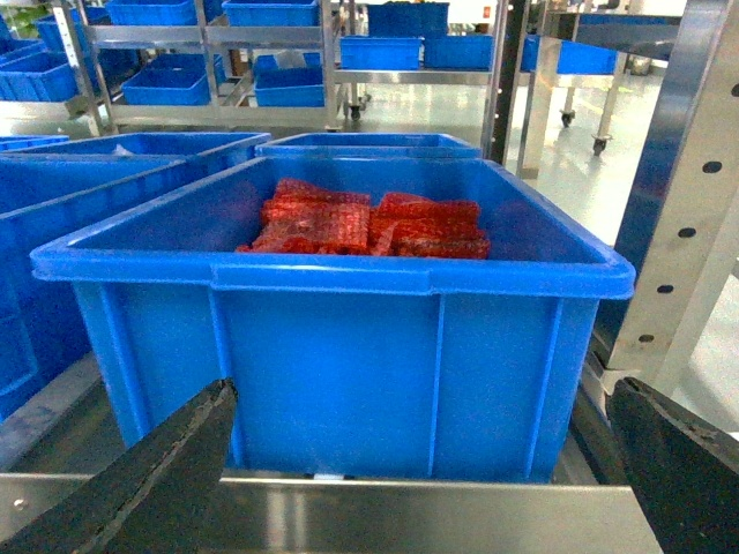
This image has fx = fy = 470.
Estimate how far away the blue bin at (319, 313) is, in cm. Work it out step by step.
True span ≈ 30.5 cm
Edges: (80, 305), (591, 324)
Span in the image = √((591 - 80)² + (324 - 305)²) = 511 px
Distance = focal length × true span / span in the image = 470 × 30.5 / 511 = 28.1 cm
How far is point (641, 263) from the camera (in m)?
0.355
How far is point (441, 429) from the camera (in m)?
0.300
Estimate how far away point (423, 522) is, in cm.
30.5
